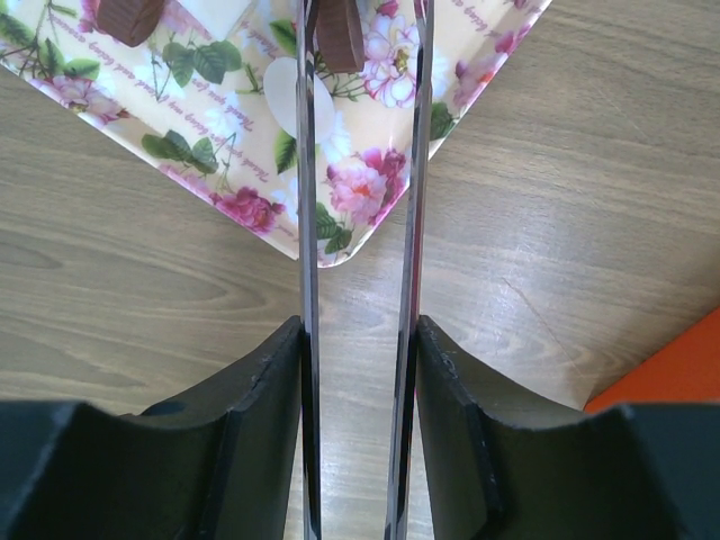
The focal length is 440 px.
Length of the straight line joining the spot at (165,497) and the spot at (179,390)? I need it in mm. Answer in a sentence.
The spot at (165,497) and the spot at (179,390) are 250mm apart.

Which sits closer to the camera, the spot at (171,54) or the spot at (177,231), in this frame? Answer in a sentence.
Comparing the spot at (171,54) with the spot at (177,231), the nearer to the camera is the spot at (171,54).

How far would I have to move to get from the spot at (681,51) to the spot at (177,231) in a straight line? I need it in mm. Answer in a sentence.
A string stretched from the spot at (681,51) to the spot at (177,231) would measure 267mm.

Could you estimate how far the spot at (186,191) is from the camera? I need it in mm. Answer in a sentence.
The camera is separated from the spot at (186,191) by 233mm.

